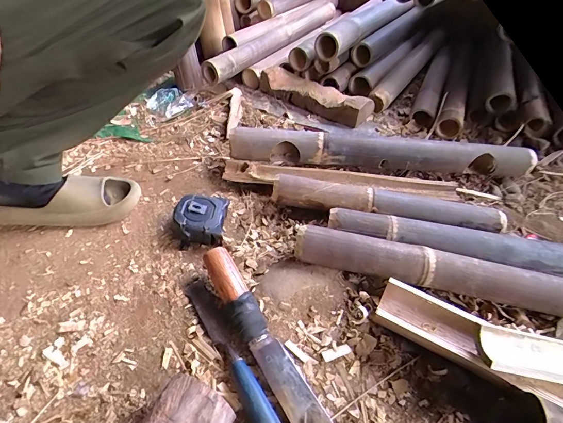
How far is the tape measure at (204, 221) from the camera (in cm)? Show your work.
Edges: (172, 215), (226, 215)
True span ≈ 8.6 cm
Apparent span = 226 - 172 = 54 px
Focal length ≈ 330 px
Depth = focal length · true span / apparent span = 330 · 8.6 / 54 = 52.6 cm
